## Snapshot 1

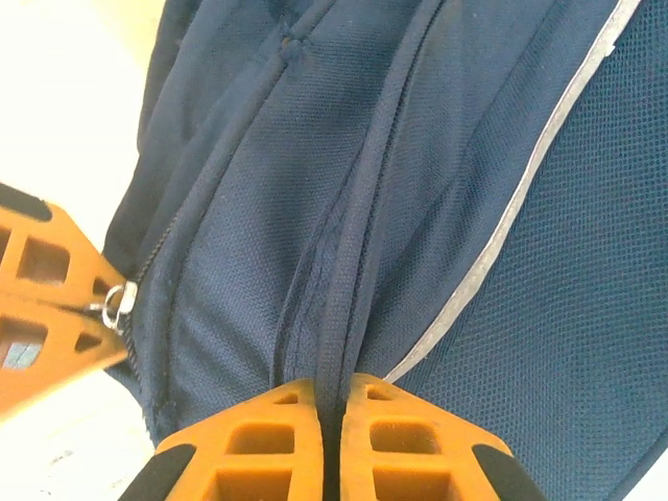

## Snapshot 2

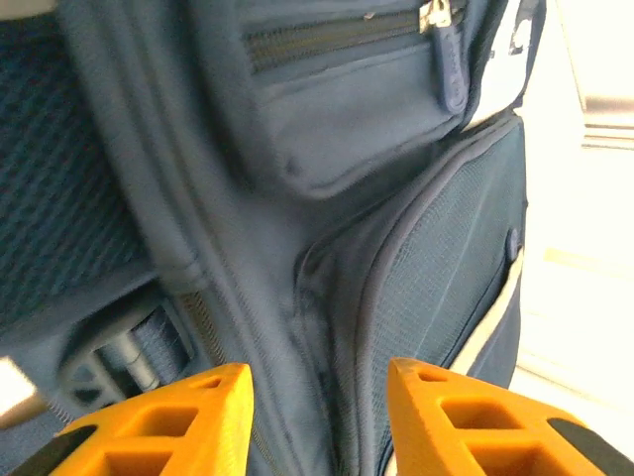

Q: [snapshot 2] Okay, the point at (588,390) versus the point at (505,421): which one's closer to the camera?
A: The point at (505,421)
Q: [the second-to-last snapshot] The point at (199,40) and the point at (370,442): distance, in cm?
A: 16.1 cm
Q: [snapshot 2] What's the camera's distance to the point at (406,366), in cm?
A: 8.4 cm
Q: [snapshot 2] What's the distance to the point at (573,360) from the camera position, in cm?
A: 68.8 cm
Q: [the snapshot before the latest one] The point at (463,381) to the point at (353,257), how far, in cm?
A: 6.0 cm
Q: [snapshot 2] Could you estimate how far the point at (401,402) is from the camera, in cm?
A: 7.8 cm
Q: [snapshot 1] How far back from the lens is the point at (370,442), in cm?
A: 6.5 cm
